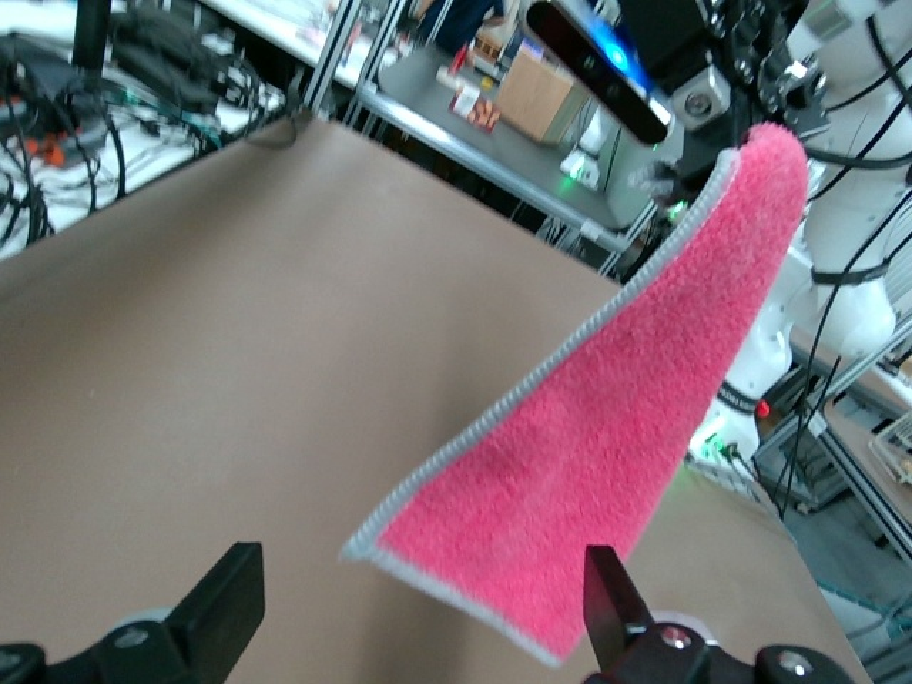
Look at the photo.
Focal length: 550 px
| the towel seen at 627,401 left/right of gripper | Right. |
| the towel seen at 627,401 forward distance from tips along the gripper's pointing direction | 0.5 inches. |
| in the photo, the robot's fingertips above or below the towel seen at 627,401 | Below. |
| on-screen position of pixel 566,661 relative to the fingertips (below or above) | Below. |
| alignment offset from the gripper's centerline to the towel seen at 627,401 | 2.5 inches to the right, 1.8 inches up. |
